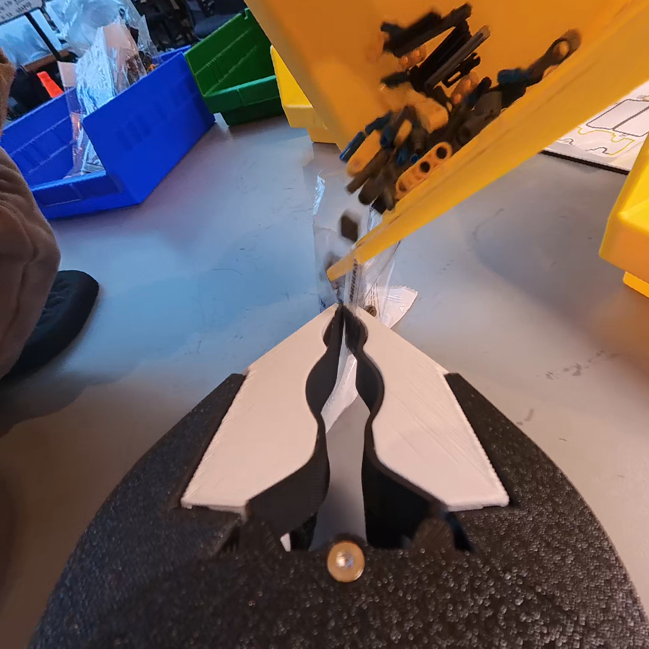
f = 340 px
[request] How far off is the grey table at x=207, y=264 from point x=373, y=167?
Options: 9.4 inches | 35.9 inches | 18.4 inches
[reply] 9.4 inches
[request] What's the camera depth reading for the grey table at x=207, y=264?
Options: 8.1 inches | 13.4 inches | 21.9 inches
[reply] 13.4 inches
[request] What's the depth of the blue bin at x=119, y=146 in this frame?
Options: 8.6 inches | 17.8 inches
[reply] 17.8 inches
